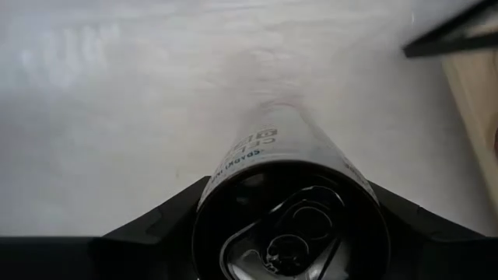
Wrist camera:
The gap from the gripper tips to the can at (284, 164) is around 0.05m.
